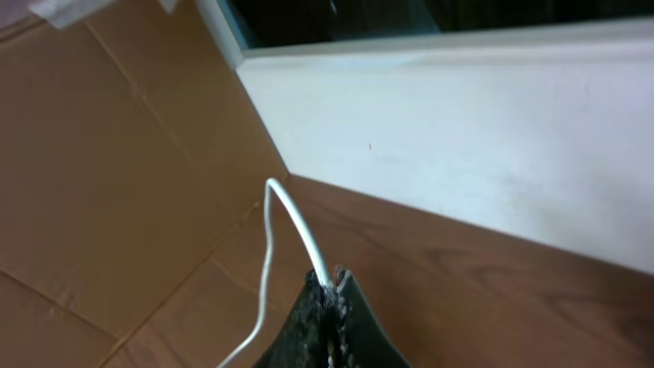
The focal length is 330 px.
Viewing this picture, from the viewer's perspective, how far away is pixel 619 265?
1.752 ft

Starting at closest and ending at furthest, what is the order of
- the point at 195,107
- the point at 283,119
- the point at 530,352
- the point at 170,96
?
the point at 530,352
the point at 170,96
the point at 195,107
the point at 283,119

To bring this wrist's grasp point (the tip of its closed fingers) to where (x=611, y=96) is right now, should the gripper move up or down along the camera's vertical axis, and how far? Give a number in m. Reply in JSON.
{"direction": "up", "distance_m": 0.136}

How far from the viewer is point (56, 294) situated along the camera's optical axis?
2.130 feet

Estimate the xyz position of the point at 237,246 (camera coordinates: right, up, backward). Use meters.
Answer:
(-0.227, -0.169, -0.871)

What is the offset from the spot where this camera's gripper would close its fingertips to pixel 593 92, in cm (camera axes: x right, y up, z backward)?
(32.6, 14.4, -30.2)

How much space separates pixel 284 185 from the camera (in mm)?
1002

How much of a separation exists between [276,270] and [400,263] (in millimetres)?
284

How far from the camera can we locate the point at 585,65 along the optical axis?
385 millimetres

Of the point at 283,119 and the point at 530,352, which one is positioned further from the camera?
the point at 283,119

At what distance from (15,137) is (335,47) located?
22.73 inches

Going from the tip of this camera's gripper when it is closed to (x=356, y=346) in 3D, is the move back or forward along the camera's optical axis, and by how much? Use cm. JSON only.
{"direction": "back", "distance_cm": 3.7}

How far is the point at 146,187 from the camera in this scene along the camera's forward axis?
0.730 m

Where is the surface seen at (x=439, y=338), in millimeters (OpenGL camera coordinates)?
(192, -259, -545)

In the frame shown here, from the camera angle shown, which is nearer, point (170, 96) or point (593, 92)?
point (593, 92)

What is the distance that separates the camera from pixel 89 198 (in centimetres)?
65.4

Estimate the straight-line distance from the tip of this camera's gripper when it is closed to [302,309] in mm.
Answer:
25

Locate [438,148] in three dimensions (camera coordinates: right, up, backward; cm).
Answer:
(20.9, 6.1, -60.2)

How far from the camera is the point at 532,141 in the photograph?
484 millimetres

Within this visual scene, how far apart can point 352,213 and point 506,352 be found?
426 millimetres

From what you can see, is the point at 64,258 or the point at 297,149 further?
the point at 297,149

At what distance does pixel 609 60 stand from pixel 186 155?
76.8 centimetres

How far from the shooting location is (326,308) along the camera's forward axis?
75 millimetres

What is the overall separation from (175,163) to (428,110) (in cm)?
56.5

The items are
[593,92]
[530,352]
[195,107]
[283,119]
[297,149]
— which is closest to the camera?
[593,92]

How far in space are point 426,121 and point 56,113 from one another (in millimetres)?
659

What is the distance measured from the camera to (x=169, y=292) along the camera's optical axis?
82.3cm
